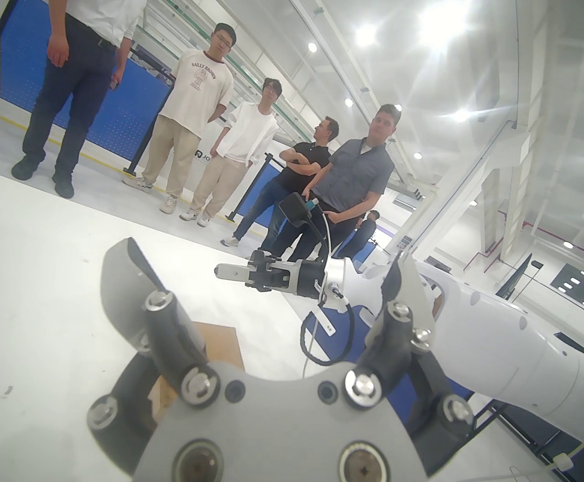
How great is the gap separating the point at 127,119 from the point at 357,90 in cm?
418.8

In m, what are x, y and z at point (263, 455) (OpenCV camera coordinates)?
(-0.005, 0.049, 0.047)

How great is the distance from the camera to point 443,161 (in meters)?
5.92

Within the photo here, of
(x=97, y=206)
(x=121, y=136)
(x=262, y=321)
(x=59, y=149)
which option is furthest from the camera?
(x=121, y=136)

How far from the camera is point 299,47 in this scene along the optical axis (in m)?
4.12

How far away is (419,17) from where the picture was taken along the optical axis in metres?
3.22

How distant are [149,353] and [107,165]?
3.17 metres

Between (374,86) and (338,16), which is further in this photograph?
(374,86)

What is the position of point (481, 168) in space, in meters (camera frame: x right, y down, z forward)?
(4.728, -1.725, 4.953)

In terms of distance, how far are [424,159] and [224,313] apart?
23.807ft

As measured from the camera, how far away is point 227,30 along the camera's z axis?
1768 millimetres

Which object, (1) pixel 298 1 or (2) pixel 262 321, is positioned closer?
(2) pixel 262 321

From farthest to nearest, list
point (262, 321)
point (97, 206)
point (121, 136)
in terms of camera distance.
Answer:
1. point (121, 136)
2. point (97, 206)
3. point (262, 321)

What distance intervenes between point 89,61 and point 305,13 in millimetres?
3604

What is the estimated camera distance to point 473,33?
329.5 cm

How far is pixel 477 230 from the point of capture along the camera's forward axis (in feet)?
20.72

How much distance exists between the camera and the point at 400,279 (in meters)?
0.10

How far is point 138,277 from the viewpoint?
83 mm

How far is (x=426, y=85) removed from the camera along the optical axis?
4228 millimetres

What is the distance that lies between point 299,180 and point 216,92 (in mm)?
1130

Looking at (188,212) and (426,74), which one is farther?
(426,74)

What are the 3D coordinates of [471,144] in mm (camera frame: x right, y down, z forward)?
(4659, -2408, 5152)
